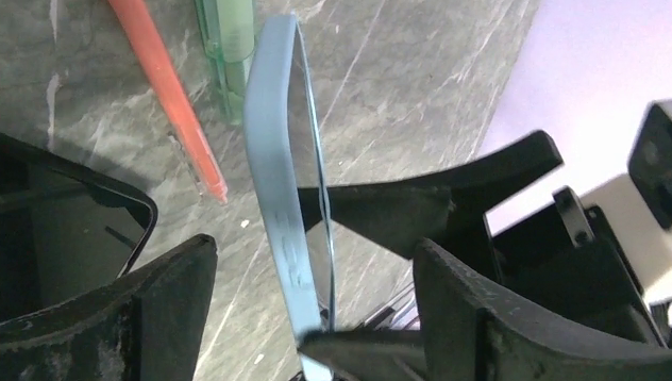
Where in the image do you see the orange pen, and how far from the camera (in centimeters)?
(152, 49), 17.2 centimeters

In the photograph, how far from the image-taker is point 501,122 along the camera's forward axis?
0.707 metres

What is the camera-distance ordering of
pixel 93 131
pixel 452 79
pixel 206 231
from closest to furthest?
pixel 93 131
pixel 206 231
pixel 452 79

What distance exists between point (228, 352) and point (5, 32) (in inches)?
10.48

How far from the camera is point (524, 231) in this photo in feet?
0.768

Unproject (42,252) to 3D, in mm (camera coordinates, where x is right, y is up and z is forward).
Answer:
(-111, -23, 170)

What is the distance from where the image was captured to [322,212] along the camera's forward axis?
19.2 centimetres

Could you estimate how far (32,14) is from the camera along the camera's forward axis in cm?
14.3

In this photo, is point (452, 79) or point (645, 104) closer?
point (452, 79)

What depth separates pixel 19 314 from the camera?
175 mm

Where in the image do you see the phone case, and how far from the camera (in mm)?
(274,166), 119 mm

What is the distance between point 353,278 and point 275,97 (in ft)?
1.277

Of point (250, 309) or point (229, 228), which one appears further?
point (250, 309)

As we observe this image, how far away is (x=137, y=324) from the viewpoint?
0.089 meters

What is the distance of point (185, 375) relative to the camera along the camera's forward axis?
117mm

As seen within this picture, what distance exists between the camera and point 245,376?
1.258 ft

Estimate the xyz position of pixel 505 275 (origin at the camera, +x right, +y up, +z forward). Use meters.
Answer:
(0.082, -0.041, 0.223)

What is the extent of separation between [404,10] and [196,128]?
0.192m

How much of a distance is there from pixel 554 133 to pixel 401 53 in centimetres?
41.4
